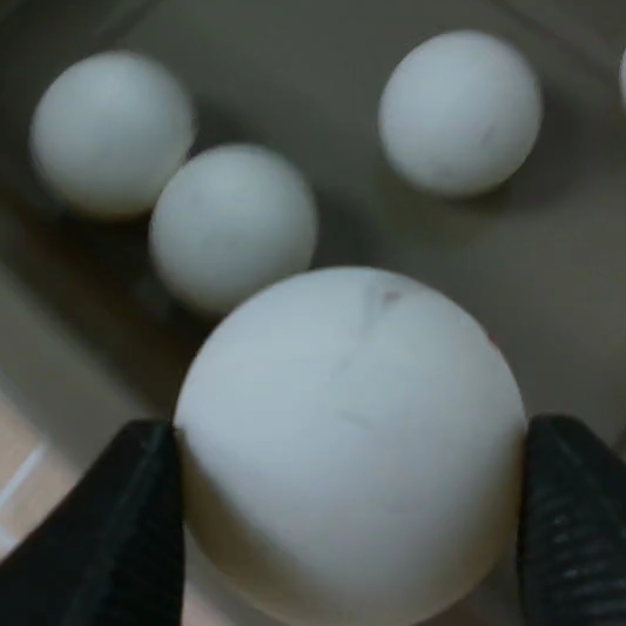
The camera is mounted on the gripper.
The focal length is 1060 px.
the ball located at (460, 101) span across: 39 mm
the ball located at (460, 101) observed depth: 257 mm
